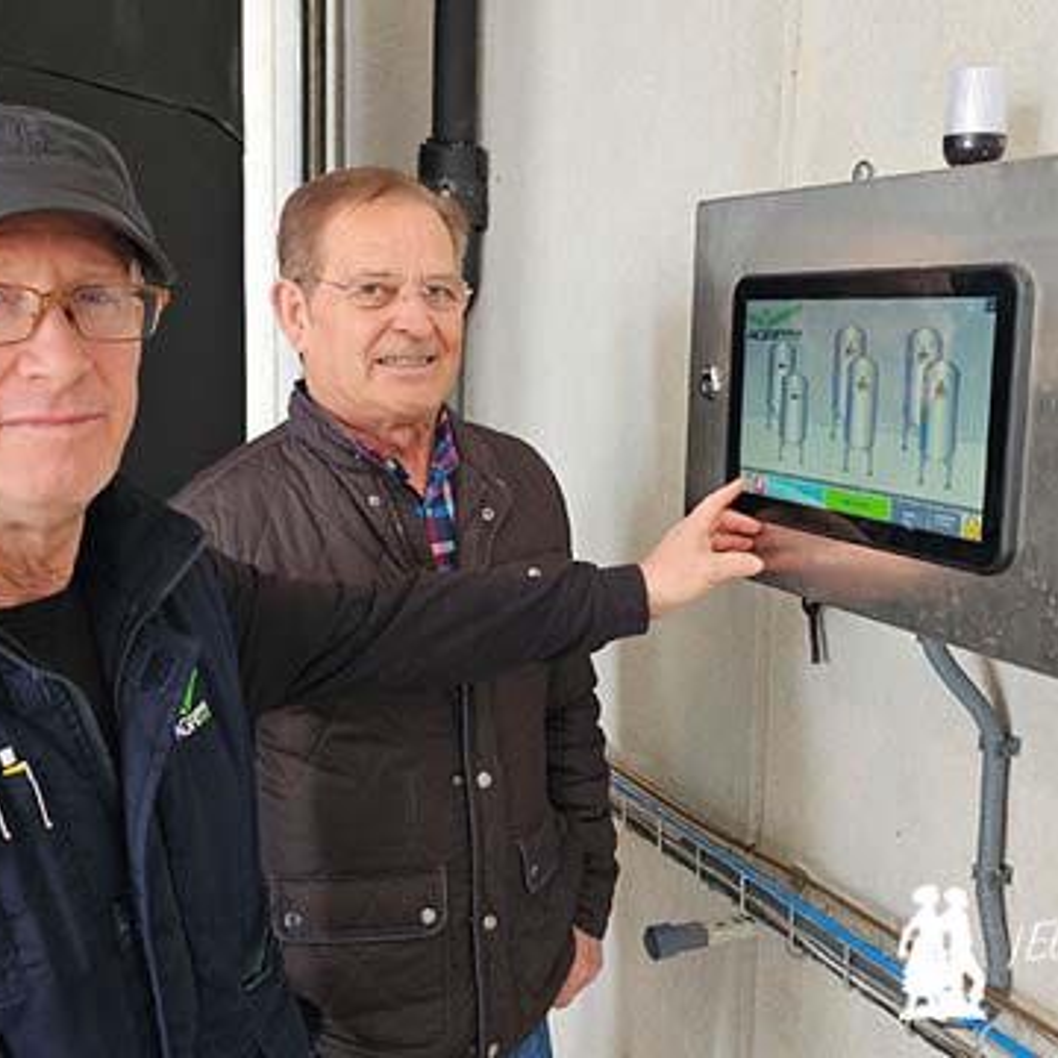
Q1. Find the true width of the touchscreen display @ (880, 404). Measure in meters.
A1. 0.31

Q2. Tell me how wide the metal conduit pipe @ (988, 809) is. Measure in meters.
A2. 0.03

